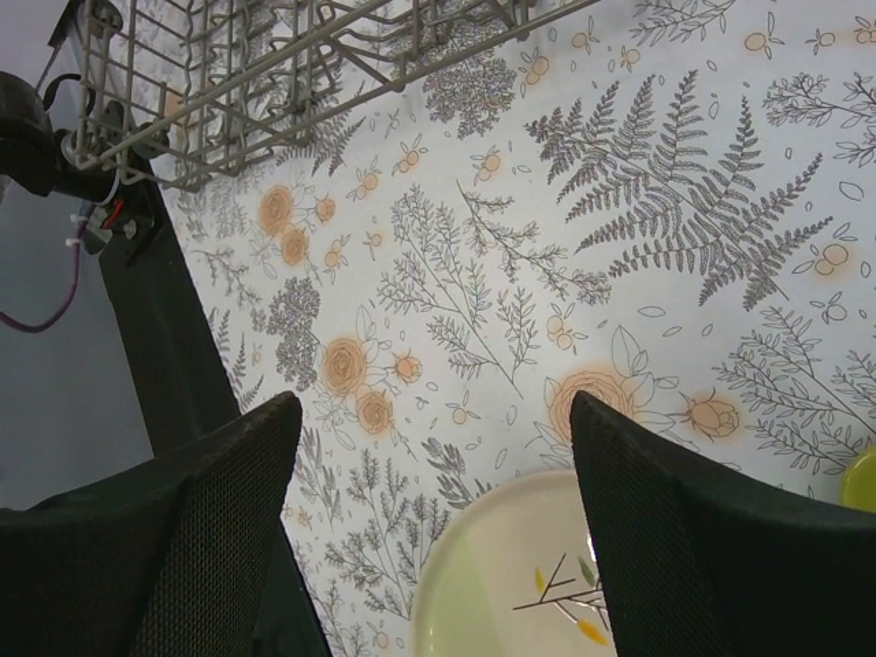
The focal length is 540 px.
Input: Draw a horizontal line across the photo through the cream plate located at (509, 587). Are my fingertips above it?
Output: Yes.
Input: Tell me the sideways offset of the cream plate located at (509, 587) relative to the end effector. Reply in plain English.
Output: The lateral shift required before the jaws line up with the cream plate located at (509, 587) is 0.038 m right.
